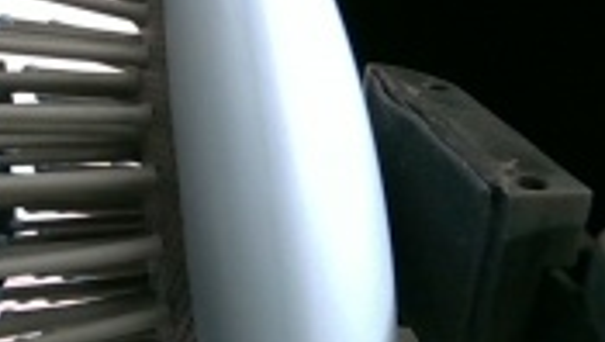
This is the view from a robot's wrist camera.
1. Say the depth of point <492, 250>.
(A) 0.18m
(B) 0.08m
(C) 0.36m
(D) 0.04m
B
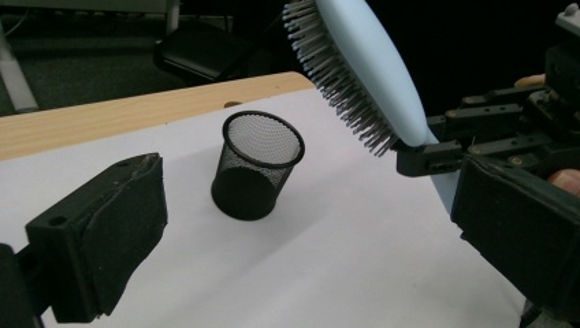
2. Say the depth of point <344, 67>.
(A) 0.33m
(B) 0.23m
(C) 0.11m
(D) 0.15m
D
